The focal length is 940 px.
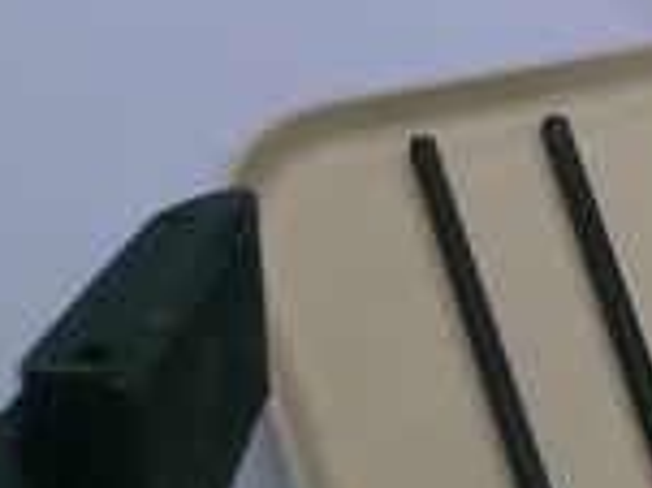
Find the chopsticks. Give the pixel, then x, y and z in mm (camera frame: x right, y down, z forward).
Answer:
[507,399], at (37, 31, 188)

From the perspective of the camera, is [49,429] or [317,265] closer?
[49,429]

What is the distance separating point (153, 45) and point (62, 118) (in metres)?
0.035

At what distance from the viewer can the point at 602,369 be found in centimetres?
19.5

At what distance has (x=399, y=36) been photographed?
27.1 cm

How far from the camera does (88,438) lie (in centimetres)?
7.2

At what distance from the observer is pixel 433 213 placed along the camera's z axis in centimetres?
22.0

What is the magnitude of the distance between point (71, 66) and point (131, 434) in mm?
205

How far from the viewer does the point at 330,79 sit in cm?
25.8

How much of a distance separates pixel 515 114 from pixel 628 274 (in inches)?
2.20

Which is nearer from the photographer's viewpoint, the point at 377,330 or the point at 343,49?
the point at 377,330

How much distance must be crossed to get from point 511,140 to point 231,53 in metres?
0.083

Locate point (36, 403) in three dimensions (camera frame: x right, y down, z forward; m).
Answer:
(-0.021, 0.012, 0.073)

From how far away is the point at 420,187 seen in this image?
227mm

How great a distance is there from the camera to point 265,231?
0.719 ft

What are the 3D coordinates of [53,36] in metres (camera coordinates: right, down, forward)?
(-0.074, -0.057, 0.268)

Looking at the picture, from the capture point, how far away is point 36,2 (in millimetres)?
278
